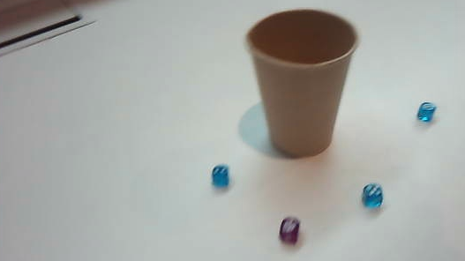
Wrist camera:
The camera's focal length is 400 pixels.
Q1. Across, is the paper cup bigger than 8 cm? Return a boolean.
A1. false

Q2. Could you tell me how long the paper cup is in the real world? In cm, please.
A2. 10.9 cm

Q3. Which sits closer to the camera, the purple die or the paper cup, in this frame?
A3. the purple die

